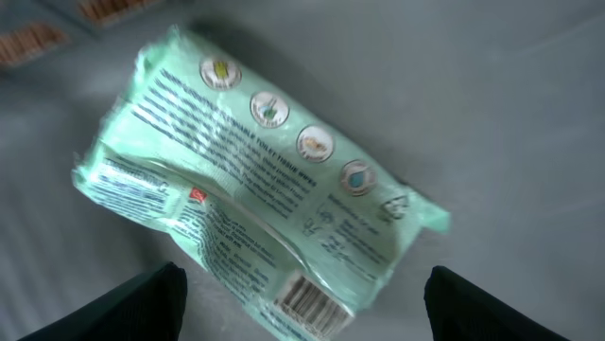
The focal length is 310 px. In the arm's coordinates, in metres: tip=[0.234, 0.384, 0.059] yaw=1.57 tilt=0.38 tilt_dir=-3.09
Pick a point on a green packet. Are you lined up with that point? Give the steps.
Green packet: pixel (215, 162)
Spot straight below the gripper: (301, 264)
Offset right in the picture: about -0.029 m
Offset up in the picture: about 0.036 m
Picture right, in the arm's axes = (cos(yaw), sin(yaw)) = (cos(1.57), sin(1.57)) = (0.001, 1.000)
Picture up, in the arm's axes = (-sin(yaw), cos(yaw)) = (-1.000, 0.001)
Move = offset right * picture right + offset up * picture up = -0.029 * (0.001, 1.000) + 0.036 * (-1.000, 0.001) = (-0.036, -0.029) m
Goal = tip + move = (0.234, 0.384) + (-0.036, -0.029) = (0.198, 0.355) m
Distance to move = sqrt((-0.036)^2 + (-0.029)^2) = 0.046 m
Lined up (within 0.02 m)? 0.046 >= 0.02, so no
